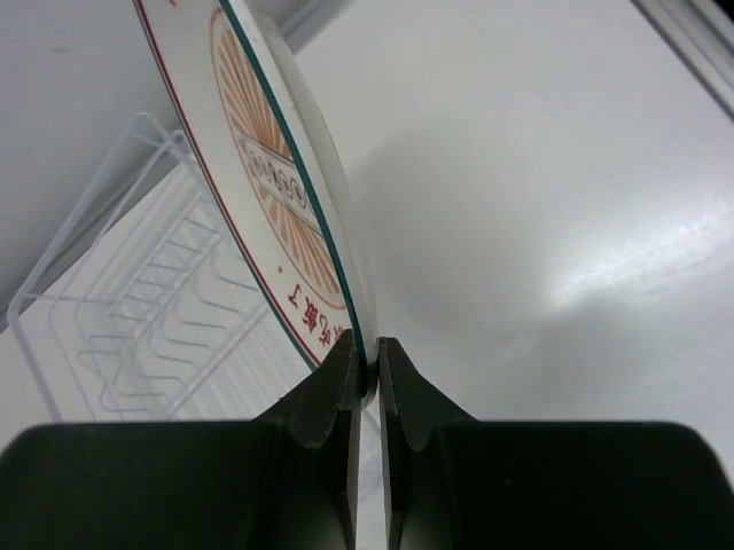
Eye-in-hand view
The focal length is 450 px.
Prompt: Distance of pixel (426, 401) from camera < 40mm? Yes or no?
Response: No.

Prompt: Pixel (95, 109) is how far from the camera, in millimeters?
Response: Approximately 515mm.

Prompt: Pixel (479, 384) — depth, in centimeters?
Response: Approximately 39.6cm.

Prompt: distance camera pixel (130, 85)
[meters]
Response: Approximately 0.508m.

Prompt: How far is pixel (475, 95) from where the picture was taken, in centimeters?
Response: Approximately 42.0cm.

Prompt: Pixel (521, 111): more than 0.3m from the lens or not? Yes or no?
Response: Yes.

